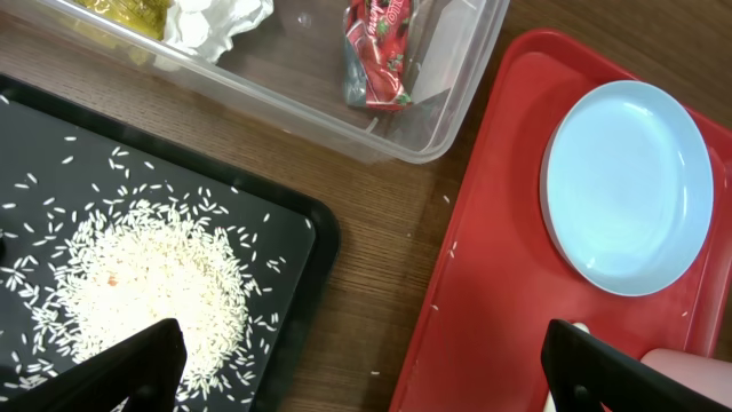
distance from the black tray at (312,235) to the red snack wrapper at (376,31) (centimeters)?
That's roughly 14.5 centimeters.
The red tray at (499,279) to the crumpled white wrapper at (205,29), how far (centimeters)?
~27.4 centimeters
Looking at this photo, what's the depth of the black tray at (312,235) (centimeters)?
The depth is 26.3 centimeters.
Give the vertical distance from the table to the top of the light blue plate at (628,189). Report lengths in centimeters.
It reaches 2.0 centimeters.
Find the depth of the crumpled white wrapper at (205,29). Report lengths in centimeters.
Maybe 21.3 centimeters.
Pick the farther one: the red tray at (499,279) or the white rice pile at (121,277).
The red tray is further away.
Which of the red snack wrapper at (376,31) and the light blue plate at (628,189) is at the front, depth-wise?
That's the red snack wrapper.
